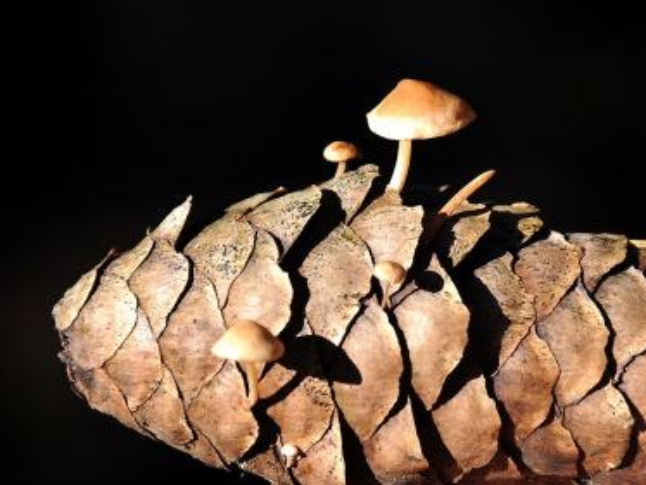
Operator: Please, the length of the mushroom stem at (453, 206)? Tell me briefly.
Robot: close to 1.2 cm
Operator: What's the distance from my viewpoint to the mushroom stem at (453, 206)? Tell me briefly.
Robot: Estimated at 16.3 cm.
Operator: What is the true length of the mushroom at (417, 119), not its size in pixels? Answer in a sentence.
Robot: That's around 1.3 cm.
